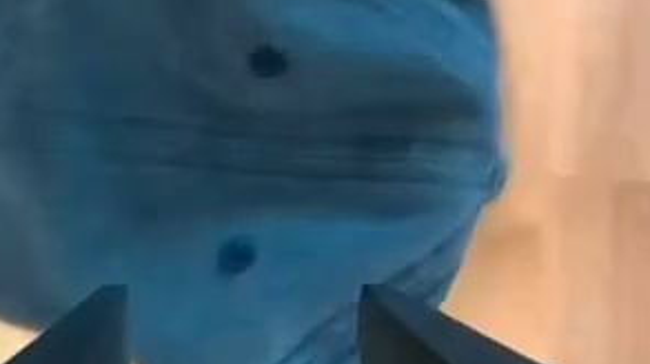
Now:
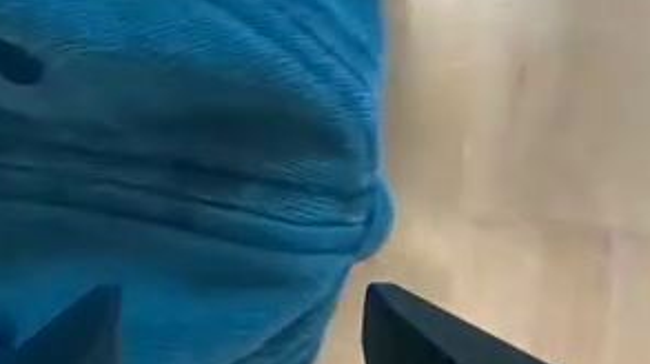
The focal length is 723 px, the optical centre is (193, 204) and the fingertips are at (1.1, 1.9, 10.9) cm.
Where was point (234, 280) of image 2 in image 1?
[402, 211]
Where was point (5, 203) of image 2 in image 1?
[233, 172]
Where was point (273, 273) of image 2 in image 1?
[431, 204]
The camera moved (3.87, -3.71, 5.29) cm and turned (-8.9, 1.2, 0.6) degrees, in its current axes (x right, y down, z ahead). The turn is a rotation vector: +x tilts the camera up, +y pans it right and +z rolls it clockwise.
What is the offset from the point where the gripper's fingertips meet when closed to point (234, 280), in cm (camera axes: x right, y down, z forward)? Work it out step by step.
Same point in image 1: (402, 211)
Lens distortion: small
With the camera's turn undone = (402, 211) rotated by (8.9, -1.2, -0.6) degrees = (387, 96)
Disparity in y = 96 − 280 = -184 px
Pixels from centre = 96 − 204 = -108 px
Depth = (focal length × move down − pixels from centre × move ahead) / disparity = (723 × (-3.71) − (-108) × 5.29) / (-184) = (-2682.33 − (-571.32)) / (-184) = -2111.01 / (-184) = 11.5 cm
Right of the camera = (x − centre x) × depth / focal length = (234 − 193) × 11.5 / 723 = 0.7 cm
Down from the camera = (y − centre y) × depth / focal length = (280 − 204) × 11.5 / 723 = 1.2 cm
Offset = (right, down, depth) − fingertips = (0.7, 1.2, 11.5) − (1.1, 1.9, 10.9) = (-0.4, -0.7, 0.6) cm
Between the fingers? maybe
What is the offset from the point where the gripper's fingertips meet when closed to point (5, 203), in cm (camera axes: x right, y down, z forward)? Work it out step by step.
Same point in image 1: (233, 172)
Lens distortion: small
With the camera's turn undone = (233, 172) rotated by (8.9, -1.2, -0.6) degrees = (217, 58)
Disparity in x = 217 − 5 = 212 px
Pixels from centre = 217 − 193 = 24 px
Depth = (focal length × move right − pixels from centre × move ahead) / disparity = (723 × 3.87 − 24 × 5.29) / 212 = (2798.01 − 126.96) / 212 = 2671.05 / 212 = 12.6 cm
Right of the camera = (x − centre x) × depth / focal length = (5 − 193) × 12.6 / 723 = -3.3 cm
Down from the camera = (y − centre y) × depth / focal length = (203 − 204) × 12.6 / 723 = 0.0 cm
Offset = (right, down, depth) − fingertips = (-3.3, 0.0, 12.6) − (1.1, 1.9, 10.9) = (-4.4, -1.9, 1.7) cm
Between the fingers? no
